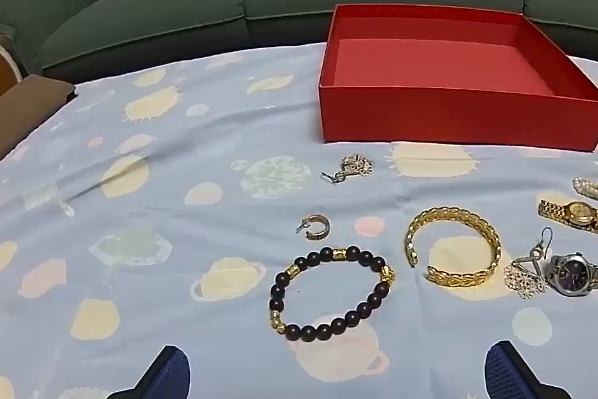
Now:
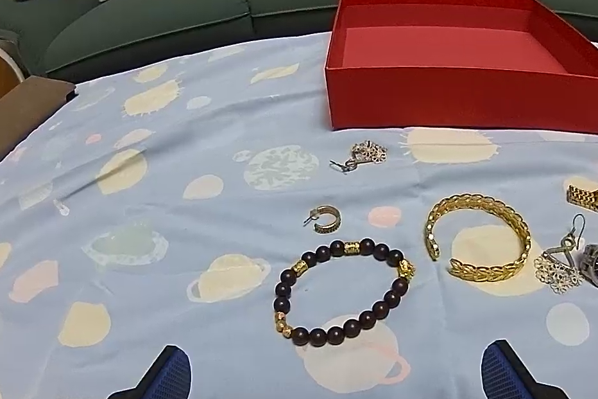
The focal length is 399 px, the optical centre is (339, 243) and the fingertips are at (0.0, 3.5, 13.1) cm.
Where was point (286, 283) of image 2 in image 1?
[281, 285]
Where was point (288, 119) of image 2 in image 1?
[282, 130]
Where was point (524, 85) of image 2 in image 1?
[505, 104]
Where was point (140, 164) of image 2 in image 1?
[142, 170]
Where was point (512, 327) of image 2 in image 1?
[481, 328]
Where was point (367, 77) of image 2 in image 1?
[358, 95]
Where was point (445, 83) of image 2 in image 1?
[431, 102]
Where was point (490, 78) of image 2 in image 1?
[473, 98]
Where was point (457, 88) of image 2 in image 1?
[442, 106]
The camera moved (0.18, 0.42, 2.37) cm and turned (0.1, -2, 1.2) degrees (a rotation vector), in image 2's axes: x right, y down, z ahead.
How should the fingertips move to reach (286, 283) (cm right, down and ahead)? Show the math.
Same point in image 1: (281, 285)
Lens distortion: too large to triangulate
Estimated depth ≈ 19.5 cm
Right of the camera = (x - centre x) · depth / focal length = (286 - 339) · 19.5 / 399 = -2.6 cm
Down from the camera = (y - centre y) · depth / focal length = (283 - 243) · 19.5 / 399 = 2.0 cm
From the fingertips = (right, down, depth) - fingertips = (-2.6, 2.0, 19.5) - (0.0, 3.5, 13.1) = (-2.6, -1.5, 6.4) cm
Would the fingertips close on that exact spot? no
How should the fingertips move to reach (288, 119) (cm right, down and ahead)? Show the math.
Same point in image 1: (282, 130)
Lens distortion: too large to triangulate
Estimated depth ≈ 30.4 cm
Right of the camera ≈ -4.0 cm
Down from the camera ≈ -9.8 cm
From the fingertips = (right, down, depth) - fingertips = (-4.0, -9.8, 30.4) - (0.0, 3.5, 13.1) = (-4.0, -13.3, 17.3) cm
Would the fingertips close on that exact spot? no
